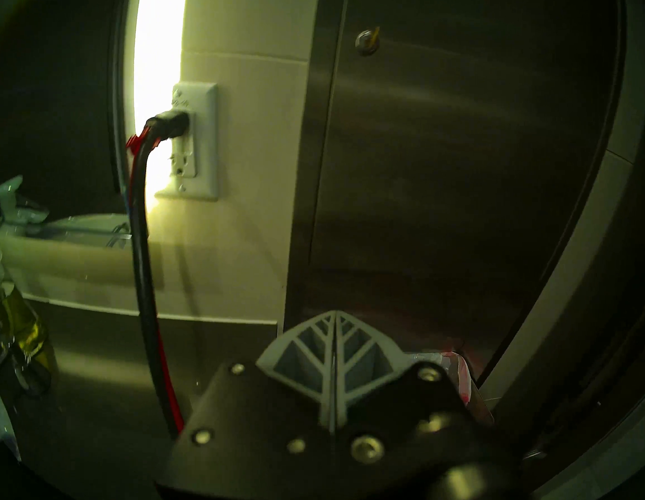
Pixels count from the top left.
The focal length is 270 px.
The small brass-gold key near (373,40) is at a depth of 23.3 centimeters.
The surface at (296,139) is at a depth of 27.8 centimeters.
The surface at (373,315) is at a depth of 41.4 centimeters.
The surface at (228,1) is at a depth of 20.9 centimeters.
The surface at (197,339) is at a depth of 37.7 centimeters.
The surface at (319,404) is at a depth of 6.8 centimeters.
